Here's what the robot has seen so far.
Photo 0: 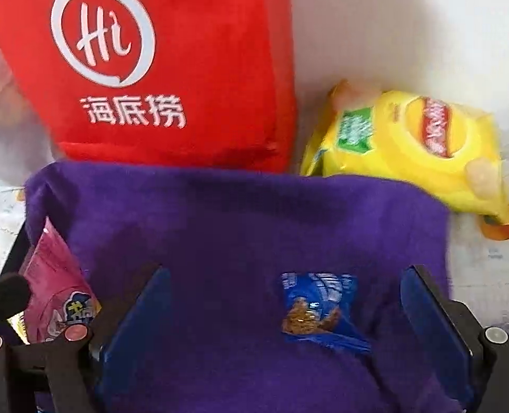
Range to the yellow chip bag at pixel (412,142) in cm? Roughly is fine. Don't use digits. twenty-four centimetres
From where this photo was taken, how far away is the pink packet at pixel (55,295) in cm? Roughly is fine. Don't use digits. seventeen centimetres
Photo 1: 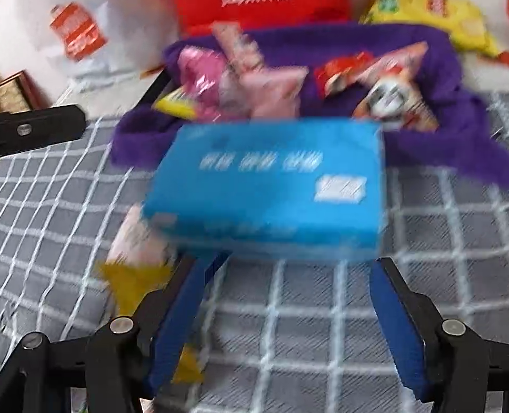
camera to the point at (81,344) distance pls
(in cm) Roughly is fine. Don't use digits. seven centimetres
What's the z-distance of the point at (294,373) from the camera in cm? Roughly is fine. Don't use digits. eighteen centimetres
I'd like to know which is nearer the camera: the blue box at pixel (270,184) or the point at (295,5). the blue box at pixel (270,184)
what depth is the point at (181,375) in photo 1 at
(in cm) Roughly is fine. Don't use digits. nineteen centimetres
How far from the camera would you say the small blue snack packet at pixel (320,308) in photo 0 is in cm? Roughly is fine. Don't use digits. nineteen centimetres
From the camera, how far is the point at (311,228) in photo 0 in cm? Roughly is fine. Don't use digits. twenty-four centimetres
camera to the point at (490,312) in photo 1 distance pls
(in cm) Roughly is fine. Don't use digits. sixteen centimetres
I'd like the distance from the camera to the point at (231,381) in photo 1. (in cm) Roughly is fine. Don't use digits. eighteen centimetres
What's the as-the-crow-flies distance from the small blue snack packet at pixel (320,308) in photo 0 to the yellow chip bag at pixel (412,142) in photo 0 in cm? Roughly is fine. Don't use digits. fifteen centimetres
